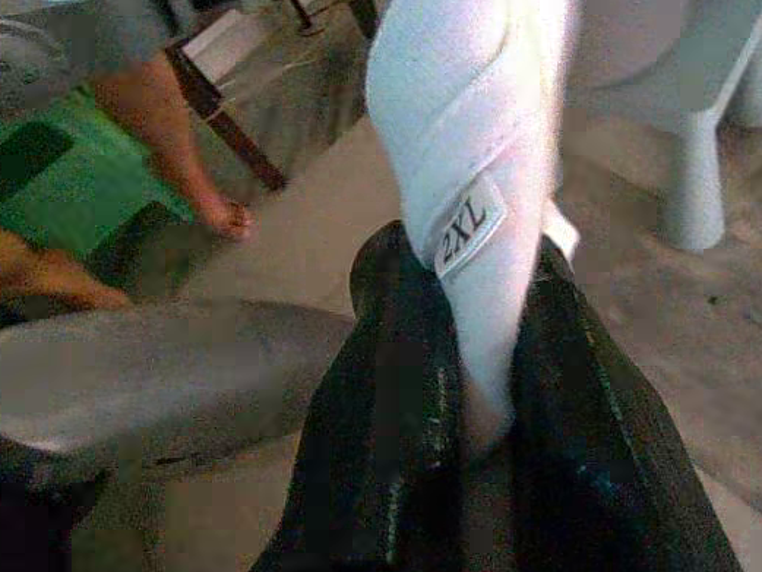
The white garment has a depth from the camera of 2.7 inches.
The physical length of the small sewn-in tag comes to roughly 0.4 inches.
From the viewpoint of this photo, the small sewn-in tag is 2.6 inches away.
